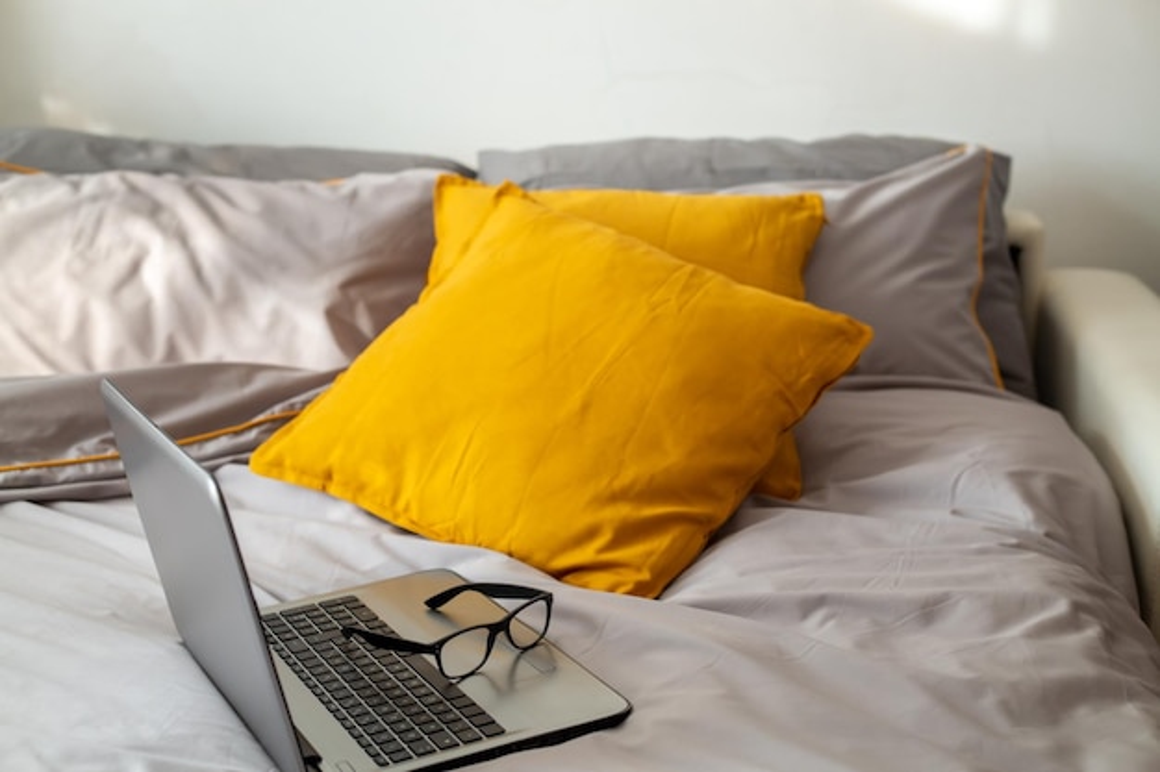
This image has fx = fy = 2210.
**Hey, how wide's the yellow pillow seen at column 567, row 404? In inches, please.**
15.9 in or so.

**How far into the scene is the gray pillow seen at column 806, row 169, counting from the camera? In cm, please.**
Roughly 285.0 cm from the viewpoint.

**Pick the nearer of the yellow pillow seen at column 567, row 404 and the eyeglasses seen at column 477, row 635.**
The eyeglasses.

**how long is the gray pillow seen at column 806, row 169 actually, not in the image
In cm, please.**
Approximately 69.9 cm.

